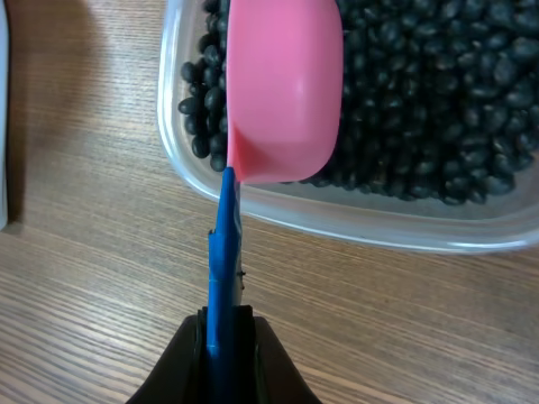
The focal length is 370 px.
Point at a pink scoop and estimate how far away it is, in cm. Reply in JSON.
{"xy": [284, 39], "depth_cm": 10.5}
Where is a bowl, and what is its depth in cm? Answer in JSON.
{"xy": [524, 218], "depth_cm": 11.7}
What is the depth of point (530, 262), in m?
0.174
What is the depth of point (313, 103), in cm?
10.8
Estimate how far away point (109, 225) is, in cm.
26.1
